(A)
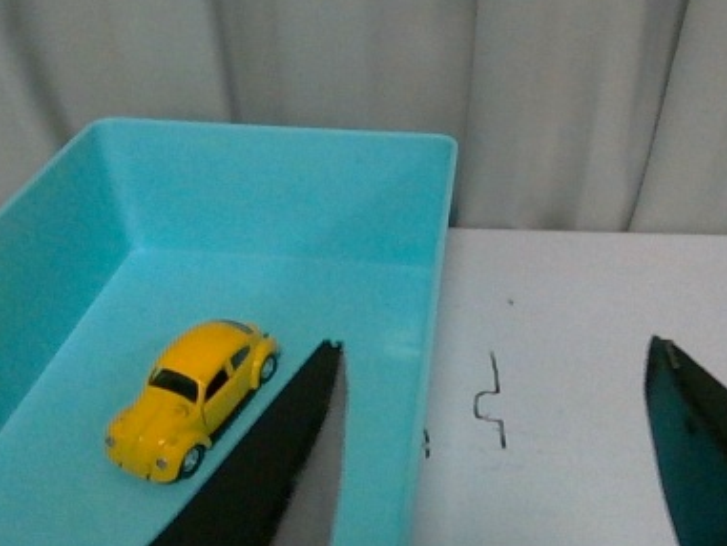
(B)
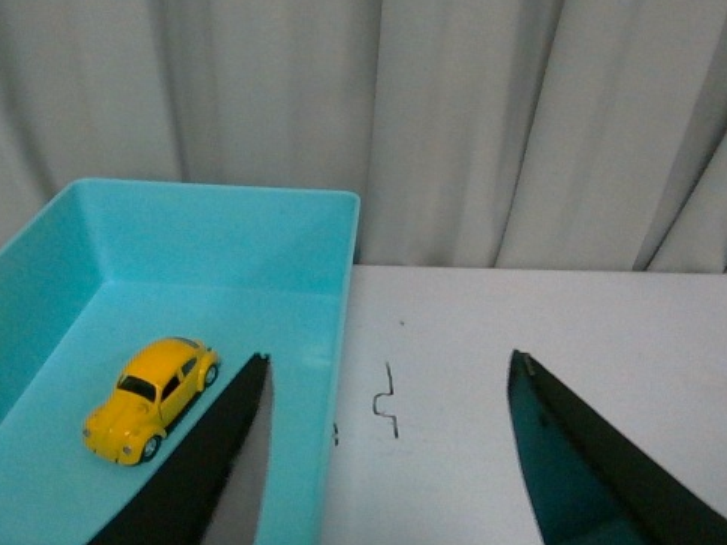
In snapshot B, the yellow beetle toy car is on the left.
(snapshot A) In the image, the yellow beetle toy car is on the left.
